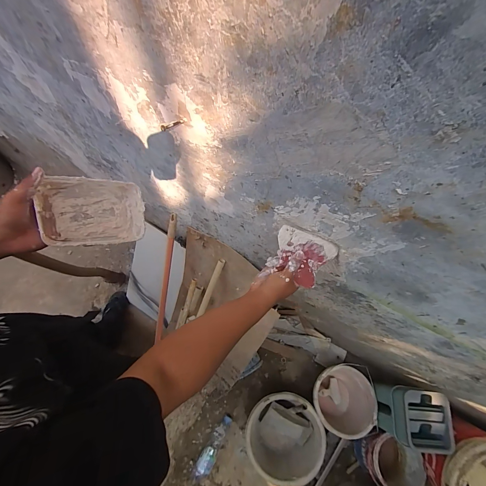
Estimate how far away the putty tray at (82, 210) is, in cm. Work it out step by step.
Edges: (34, 210), (145, 210)
Real size ≈ 20.3 cm
Size in pixels = 145 − 34 = 111 px
Focal length ≈ 270 px
Distance from the camera = focal length × real size / size in pixels = 270 × 20.3 / 111 = 49.4 cm
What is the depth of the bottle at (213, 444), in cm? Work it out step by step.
Edges: (229, 415), (197, 479)
Real size ≈ 30.4 cm
Size in pixels = √((229 − 197)² + (479 − 415)²) = 72 px
Distance from the camera = focal length × real size / size in pixels = 270 × 30.4 / 72 = 114.0 cm
